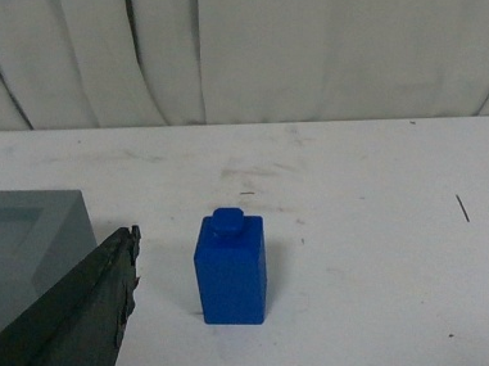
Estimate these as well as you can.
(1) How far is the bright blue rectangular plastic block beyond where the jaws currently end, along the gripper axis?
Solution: Roughly 178 mm.
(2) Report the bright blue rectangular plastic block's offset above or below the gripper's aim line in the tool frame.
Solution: 189 mm down.
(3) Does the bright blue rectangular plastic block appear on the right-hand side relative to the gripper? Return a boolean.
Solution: False
